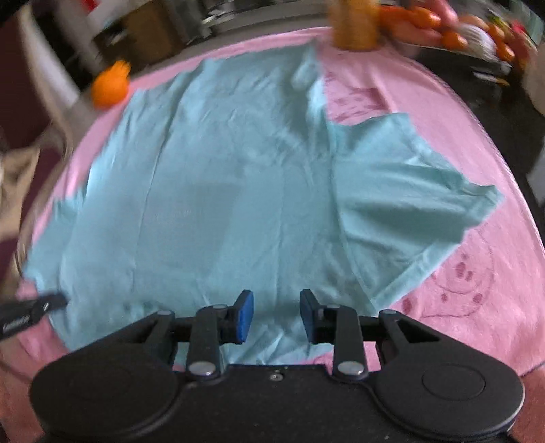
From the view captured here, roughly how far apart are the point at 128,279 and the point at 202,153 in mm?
159

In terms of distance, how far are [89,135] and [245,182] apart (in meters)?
0.47

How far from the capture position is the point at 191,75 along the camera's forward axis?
0.41m

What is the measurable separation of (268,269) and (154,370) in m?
0.14

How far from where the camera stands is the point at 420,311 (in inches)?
5.89

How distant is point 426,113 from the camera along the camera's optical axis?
0.24 metres

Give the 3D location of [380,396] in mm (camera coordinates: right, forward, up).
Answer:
(23, 45, -35)

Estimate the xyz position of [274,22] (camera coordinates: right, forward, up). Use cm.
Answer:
(-2.9, 159.6, 182.7)

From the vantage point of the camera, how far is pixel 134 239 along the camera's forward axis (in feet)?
0.76

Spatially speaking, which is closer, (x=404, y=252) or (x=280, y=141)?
(x=404, y=252)

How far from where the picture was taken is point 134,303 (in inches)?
7.74

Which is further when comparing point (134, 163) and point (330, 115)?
point (134, 163)

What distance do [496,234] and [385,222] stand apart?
0.11 meters

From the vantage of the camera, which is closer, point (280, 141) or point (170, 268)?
point (170, 268)

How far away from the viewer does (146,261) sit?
21.6cm

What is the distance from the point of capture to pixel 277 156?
0.24 meters

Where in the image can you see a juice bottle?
[356, 23]

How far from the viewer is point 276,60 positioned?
0.36m
